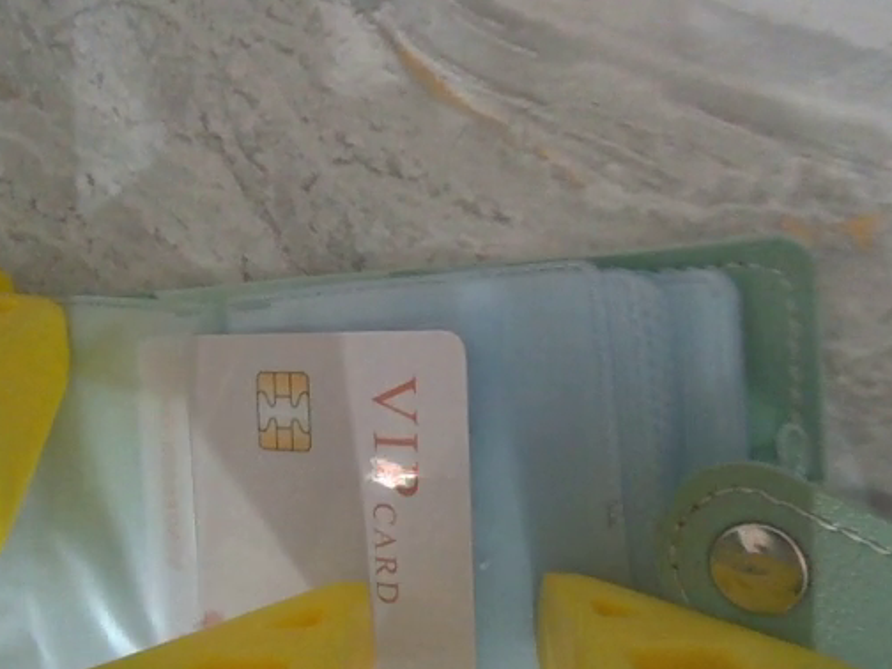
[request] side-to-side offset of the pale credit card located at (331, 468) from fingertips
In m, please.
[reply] 0.017 m to the left
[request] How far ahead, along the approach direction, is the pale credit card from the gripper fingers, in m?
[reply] 0.011 m
